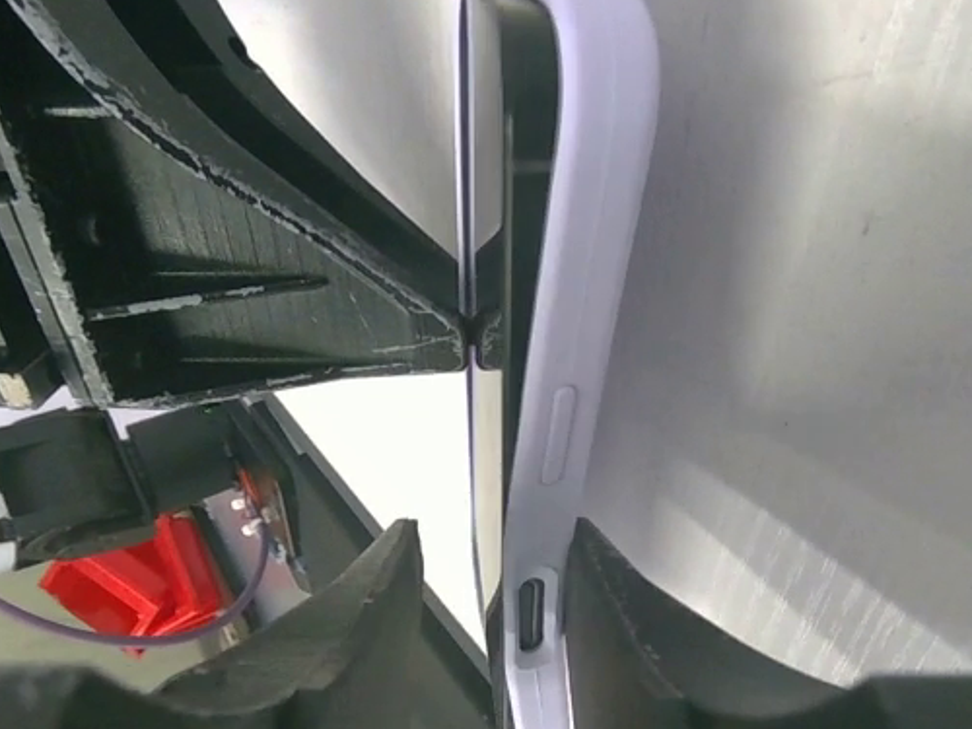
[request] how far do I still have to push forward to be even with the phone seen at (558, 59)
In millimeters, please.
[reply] 14 millimeters
